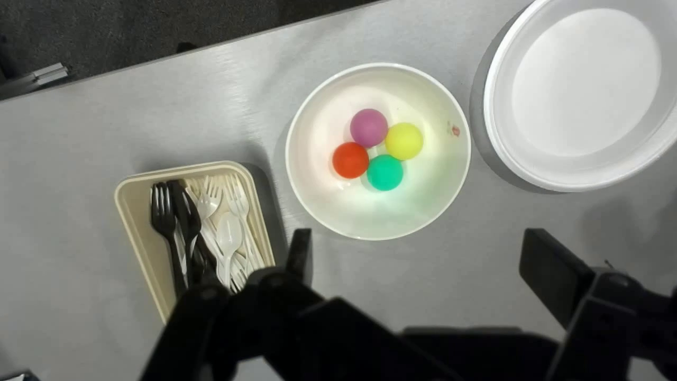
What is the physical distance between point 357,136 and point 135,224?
0.909ft

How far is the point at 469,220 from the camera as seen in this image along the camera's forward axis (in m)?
0.483

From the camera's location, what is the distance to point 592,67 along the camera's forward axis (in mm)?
410

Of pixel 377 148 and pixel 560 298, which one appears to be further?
pixel 377 148

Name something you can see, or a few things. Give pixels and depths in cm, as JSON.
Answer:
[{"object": "green ball", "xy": [385, 173], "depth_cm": 42.3}, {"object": "yellow ball", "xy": [404, 141], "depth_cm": 39.9}, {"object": "pink-purple ball", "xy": [369, 128], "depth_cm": 40.3}, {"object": "white bowl", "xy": [391, 219], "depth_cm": 43.1}, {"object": "white plate", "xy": [587, 81], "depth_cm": 41.5}, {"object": "red ball", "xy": [350, 160], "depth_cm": 42.3}]

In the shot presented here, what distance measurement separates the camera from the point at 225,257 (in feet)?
1.619

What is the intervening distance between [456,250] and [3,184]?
1.870 feet

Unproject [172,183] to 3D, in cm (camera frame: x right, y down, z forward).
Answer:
(-19.8, -0.9, 45.9)

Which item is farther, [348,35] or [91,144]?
[91,144]

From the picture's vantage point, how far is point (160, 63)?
1.369 feet

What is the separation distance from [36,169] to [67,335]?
0.835ft

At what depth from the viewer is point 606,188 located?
46.2cm

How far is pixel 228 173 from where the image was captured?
17.77 inches

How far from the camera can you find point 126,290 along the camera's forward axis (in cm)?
53.2

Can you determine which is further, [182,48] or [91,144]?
[182,48]

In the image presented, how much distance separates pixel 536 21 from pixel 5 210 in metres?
0.657

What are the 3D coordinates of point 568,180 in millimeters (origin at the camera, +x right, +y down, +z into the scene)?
(256, -13, 434)

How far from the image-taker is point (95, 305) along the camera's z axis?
0.543 metres
